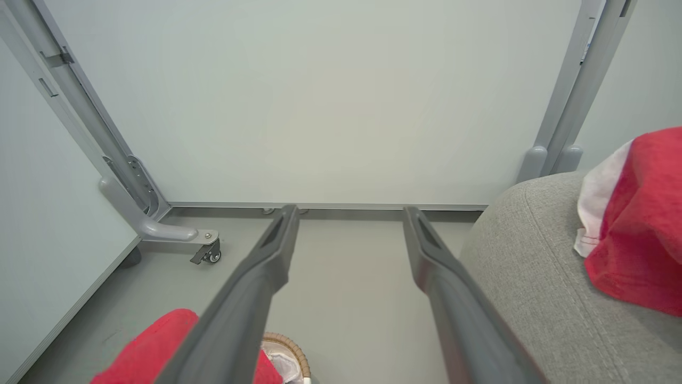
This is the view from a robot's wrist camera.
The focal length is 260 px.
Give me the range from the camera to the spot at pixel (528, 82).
Looks like 44.8 cm.
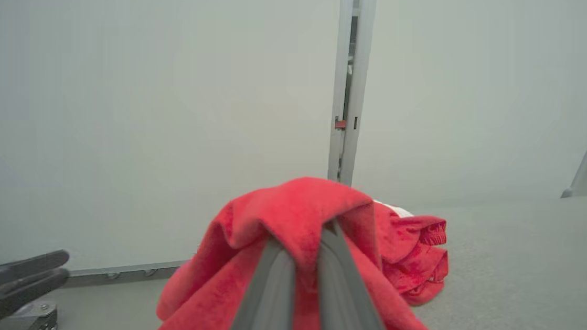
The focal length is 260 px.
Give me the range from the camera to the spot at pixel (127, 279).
Looks like 77.1 cm.
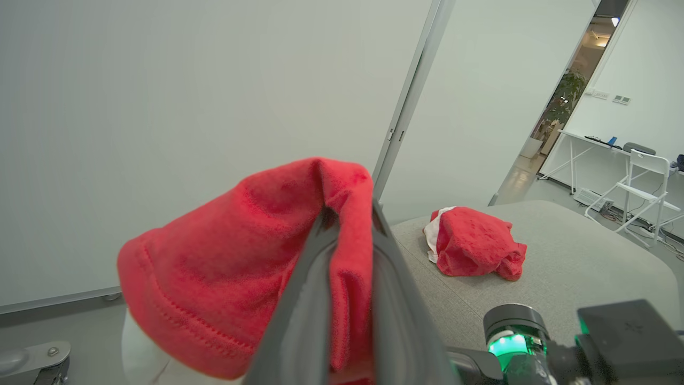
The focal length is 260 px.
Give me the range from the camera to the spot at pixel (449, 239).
Looks like 48.3 cm.
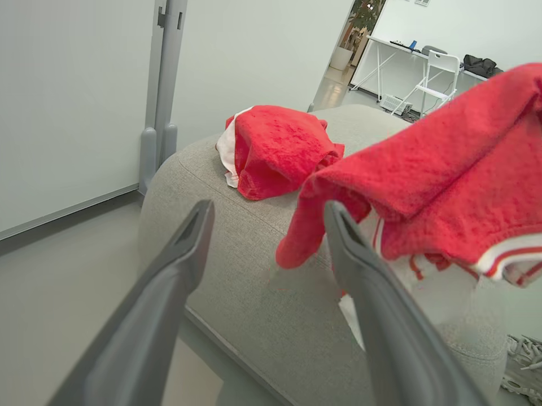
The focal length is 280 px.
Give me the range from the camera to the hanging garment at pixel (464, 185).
Looks like 14.2 cm.
